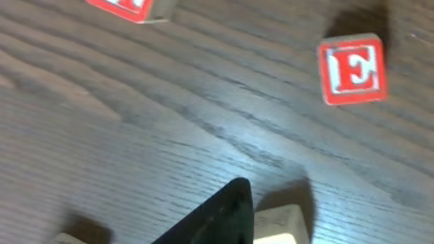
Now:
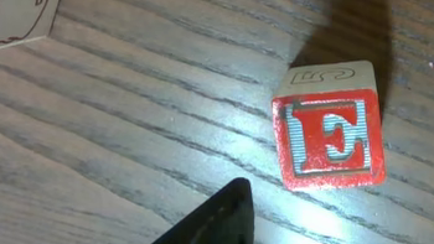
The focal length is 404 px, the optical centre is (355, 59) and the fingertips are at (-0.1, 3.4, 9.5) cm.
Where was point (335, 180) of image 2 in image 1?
[357, 97]
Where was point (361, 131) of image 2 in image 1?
[372, 66]
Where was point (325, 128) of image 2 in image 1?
[351, 64]
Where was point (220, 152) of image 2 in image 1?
[276, 98]
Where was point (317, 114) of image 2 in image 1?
[346, 55]
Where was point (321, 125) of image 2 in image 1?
[349, 62]
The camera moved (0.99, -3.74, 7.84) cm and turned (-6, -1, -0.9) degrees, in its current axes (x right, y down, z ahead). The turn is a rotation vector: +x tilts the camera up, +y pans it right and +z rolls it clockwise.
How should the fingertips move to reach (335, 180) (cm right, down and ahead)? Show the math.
Match in image 1: (357, 97)
Lens distortion: small
With the camera's turn undone = (357, 97) rotated by (6, 1, 0.9) degrees = (364, 55)
Parallax in y = 55 − 180 = -125 px
Pixels from centre = 55 − 59 = -4 px
Depth = (focal length × move down − pixels from centre × move ahead) / parallax = (404 × (-3.74) − (-4) × 7.84) / (-125) = (-1510.96 − (-31.36)) / (-125) = -1479.6 / (-125) = 11.8 cm
Right of the camera = (x − centre x) × depth / focal length = (335 − 355) × 11.8 / 404 = -0.6 cm
Down from the camera = (y − centre y) × depth / focal length = (180 − 59) × 11.8 / 404 = 3.5 cm
Offset = (right, down, depth) − fingertips = (-0.6, 3.5, 11.8) − (-0.1, 3.4, 9.5) = (-0.5, 0.1, 2.3) cm
If I closed now, would that point be between the fingertips? no
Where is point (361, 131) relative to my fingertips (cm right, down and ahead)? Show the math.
Match in image 1: (372, 66)
Lens distortion: small
With the camera's turn undone = (372, 66) rotated by (6, 1, 0.9) degrees = (379, 24)
Parallax in y = 24 − 131 = -107 px
Pixels from centre = 24 − 59 = -35 px
Depth = (focal length × move down − pixels from centre × move ahead) / parallax = (404 × (-3.74) − (-35) × 7.84) / (-107) = (-1510.96 − (-274.4)) / (-107) = -1236.56 / (-107) = 11.6 cm
Right of the camera = (x − centre x) × depth / focal length = (361 − 355) × 11.6 / 404 = 0.2 cm
Down from the camera = (y − centre y) × depth / focal length = (131 − 59) × 11.6 / 404 = 2.1 cm
Offset = (right, down, depth) − fingertips = (0.2, 2.1, 11.6) − (-0.1, 3.4, 9.5) = (0.3, -1.3, 2.1) cm
If I closed now, would that point be between the fingertips? no
